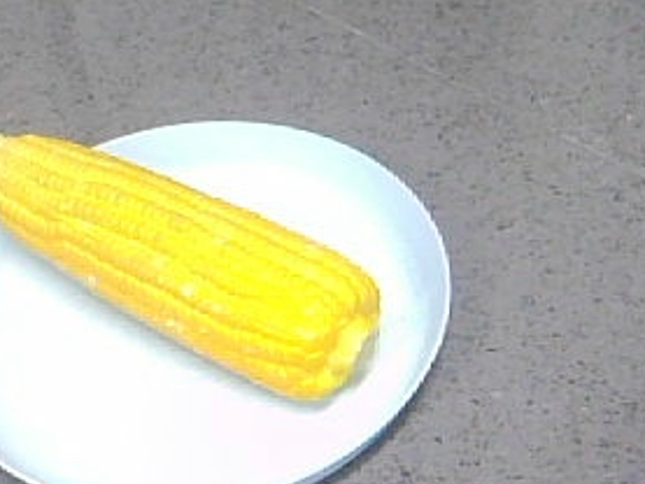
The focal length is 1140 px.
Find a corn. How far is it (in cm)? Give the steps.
Pixel: (252, 294)
Edges: (124, 308), (185, 188)
Span in the image = √((185 - 124)² + (308 - 188)²) = 135 px
Actual span ≈ 4.6 cm
Distance = focal length × actual span / span in the image = 1140 × 4.6 / 135 = 38.8 cm
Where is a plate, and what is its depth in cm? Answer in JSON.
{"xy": [78, 399], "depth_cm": 39.9}
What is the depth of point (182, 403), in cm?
39.3
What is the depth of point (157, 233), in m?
0.376
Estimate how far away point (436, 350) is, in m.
0.381
